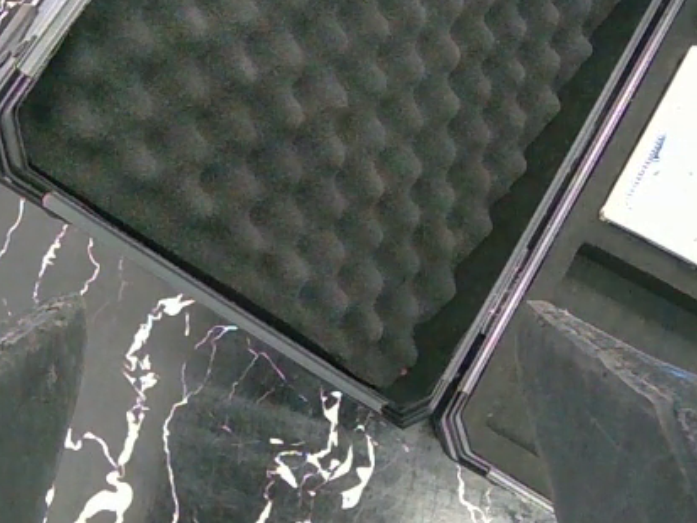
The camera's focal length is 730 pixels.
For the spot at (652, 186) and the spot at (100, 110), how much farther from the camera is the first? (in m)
0.10 meters
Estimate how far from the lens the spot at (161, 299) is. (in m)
0.38 meters
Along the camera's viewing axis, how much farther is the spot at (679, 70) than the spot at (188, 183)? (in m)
0.09 meters
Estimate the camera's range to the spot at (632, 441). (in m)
0.10 meters
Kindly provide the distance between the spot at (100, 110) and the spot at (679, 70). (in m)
0.26 meters
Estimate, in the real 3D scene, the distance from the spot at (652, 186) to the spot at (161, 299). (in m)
0.24 meters
